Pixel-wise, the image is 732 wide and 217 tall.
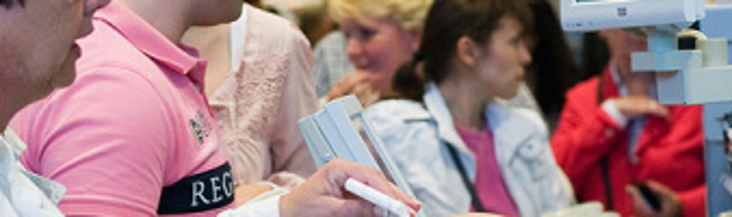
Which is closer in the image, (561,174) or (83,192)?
(83,192)

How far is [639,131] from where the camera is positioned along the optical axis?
5.27m

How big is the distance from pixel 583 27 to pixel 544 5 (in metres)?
3.32

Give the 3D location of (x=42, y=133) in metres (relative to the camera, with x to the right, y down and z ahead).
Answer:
(-0.49, 0.04, 2.41)

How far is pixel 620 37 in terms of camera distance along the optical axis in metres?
5.23

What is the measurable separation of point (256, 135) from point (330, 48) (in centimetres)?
264

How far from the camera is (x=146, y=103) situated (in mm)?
2431

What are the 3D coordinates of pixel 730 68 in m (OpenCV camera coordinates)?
(0.66, -0.07, 2.83)

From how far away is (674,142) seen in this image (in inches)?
202

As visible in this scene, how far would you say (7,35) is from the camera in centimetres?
196

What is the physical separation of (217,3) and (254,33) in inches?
34.3

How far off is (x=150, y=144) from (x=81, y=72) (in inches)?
6.8

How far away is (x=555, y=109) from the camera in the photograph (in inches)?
251

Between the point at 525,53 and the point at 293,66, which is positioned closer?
the point at 293,66

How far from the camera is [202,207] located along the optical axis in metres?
2.55

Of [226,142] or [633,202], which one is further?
[633,202]

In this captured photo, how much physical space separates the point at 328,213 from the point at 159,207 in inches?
14.4

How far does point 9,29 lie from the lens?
1959 millimetres

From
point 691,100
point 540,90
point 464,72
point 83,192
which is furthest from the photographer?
point 540,90

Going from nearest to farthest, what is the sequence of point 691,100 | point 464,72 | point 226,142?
point 691,100 → point 226,142 → point 464,72

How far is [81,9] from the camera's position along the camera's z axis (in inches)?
80.9

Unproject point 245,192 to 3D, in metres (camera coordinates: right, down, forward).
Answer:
(-0.22, 0.15, 2.86)

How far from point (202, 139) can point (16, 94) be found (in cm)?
61
